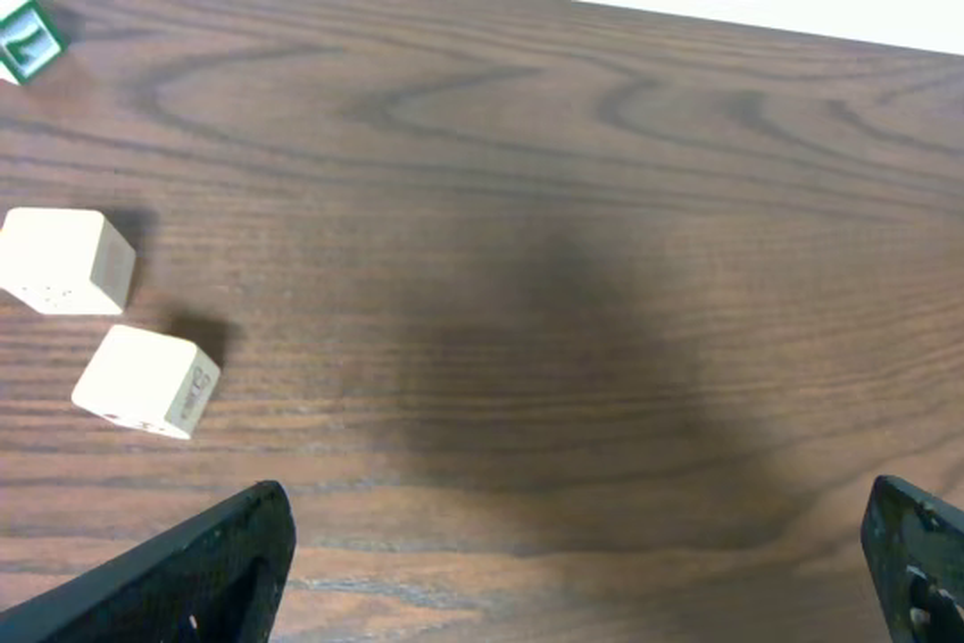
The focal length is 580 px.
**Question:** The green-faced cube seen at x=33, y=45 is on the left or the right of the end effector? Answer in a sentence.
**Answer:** The green-faced cube seen at x=33, y=45 is positioned to the gripper's left.

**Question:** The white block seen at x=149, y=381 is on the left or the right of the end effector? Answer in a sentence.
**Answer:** The white block seen at x=149, y=381 is positioned to the gripper's left.

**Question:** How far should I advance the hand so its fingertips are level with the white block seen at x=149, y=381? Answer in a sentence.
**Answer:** The remaining forward travel before the fingers are even with the white block seen at x=149, y=381 is 103 millimetres.

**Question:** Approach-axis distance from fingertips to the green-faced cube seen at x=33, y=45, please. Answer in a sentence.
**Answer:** The gripper's remaining advance to be level with the green-faced cube seen at x=33, y=45 is 219 millimetres.

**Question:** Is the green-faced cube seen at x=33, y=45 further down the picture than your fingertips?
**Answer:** No.

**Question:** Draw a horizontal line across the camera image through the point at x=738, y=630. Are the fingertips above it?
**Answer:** Yes.

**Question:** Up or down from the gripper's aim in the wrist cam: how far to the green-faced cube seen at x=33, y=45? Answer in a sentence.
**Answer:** To line the gripper up with the green-faced cube seen at x=33, y=45 in its own frame, it must move 76 millimetres up.

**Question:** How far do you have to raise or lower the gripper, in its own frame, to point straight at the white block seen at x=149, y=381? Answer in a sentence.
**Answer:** The up/down move of the end effector in its own frame that lines it up with the white block seen at x=149, y=381 is 34 millimetres down.

